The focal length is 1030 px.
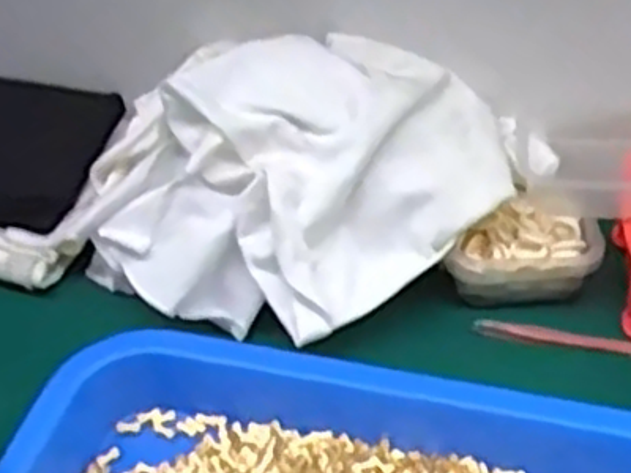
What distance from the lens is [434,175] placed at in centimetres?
53.0

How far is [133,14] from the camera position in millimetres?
996

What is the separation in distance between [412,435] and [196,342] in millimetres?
108

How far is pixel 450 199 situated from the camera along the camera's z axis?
0.524 metres

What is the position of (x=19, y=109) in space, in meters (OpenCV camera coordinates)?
(-0.184, -0.079, 0.661)

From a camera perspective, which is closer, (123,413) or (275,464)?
(275,464)

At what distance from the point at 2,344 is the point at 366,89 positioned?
22.8 cm

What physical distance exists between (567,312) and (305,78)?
7.37 inches

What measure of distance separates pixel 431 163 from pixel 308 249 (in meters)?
0.078

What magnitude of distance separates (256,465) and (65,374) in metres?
0.098

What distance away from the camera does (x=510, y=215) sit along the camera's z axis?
1.815ft

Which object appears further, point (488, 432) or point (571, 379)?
point (571, 379)

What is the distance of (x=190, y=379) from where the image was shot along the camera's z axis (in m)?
0.478

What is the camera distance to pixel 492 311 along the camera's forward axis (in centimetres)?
54.1

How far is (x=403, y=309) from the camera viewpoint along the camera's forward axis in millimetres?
521

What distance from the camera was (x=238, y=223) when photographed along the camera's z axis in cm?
51.5

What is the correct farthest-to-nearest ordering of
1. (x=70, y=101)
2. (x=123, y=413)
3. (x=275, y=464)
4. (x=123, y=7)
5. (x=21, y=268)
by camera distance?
1. (x=123, y=7)
2. (x=70, y=101)
3. (x=21, y=268)
4. (x=123, y=413)
5. (x=275, y=464)

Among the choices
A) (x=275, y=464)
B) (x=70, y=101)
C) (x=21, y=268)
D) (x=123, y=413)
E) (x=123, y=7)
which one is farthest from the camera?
(x=123, y=7)

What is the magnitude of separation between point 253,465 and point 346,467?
4.1cm

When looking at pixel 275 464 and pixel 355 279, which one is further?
pixel 355 279

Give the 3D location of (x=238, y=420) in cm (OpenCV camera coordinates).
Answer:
(-3.6, 8.6, 48.5)

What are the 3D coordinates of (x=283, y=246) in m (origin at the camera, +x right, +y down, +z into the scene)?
(-0.016, 0.005, 0.507)

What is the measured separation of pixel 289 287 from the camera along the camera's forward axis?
509mm
